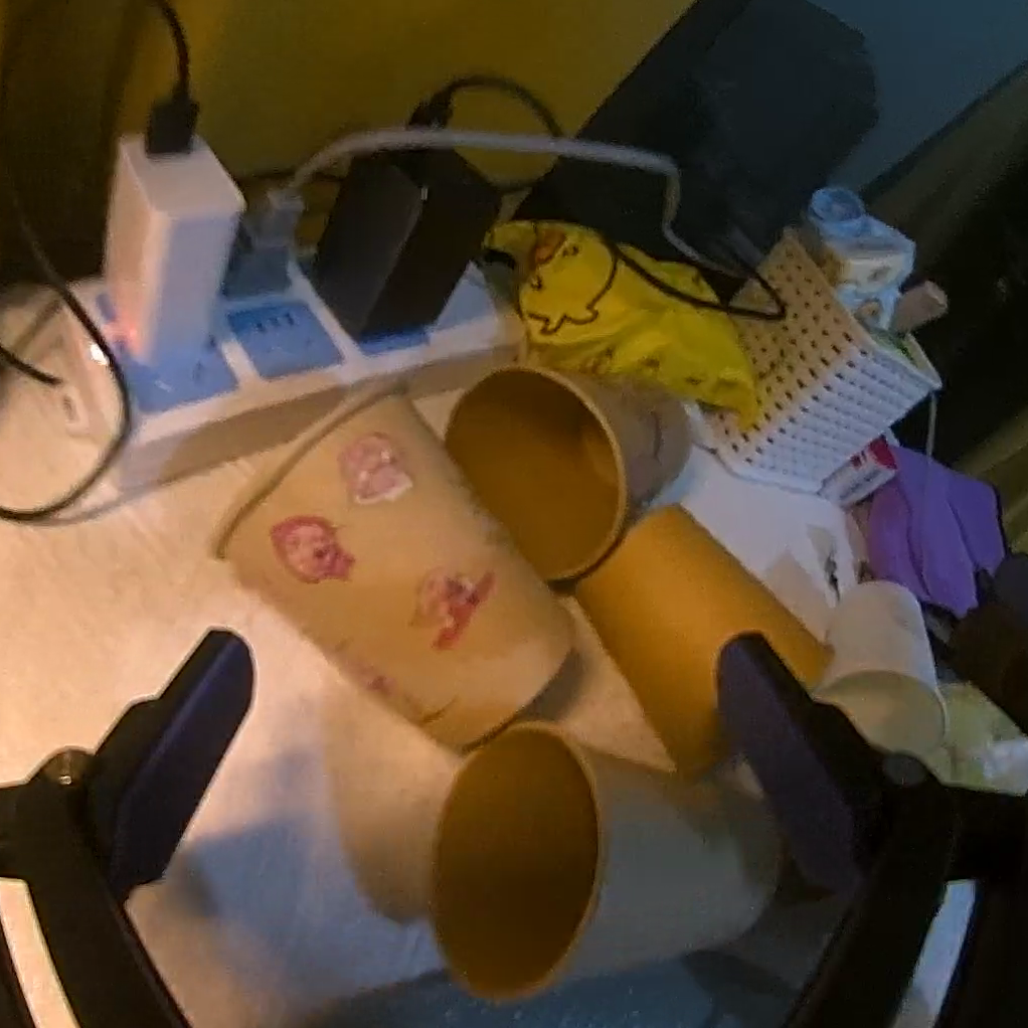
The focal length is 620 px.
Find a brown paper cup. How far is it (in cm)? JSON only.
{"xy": [363, 533], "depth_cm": 14.4}
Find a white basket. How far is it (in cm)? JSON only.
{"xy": [833, 383], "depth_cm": 28.0}
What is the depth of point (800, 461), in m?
0.337
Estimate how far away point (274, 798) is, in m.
0.149
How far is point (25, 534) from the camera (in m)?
0.151
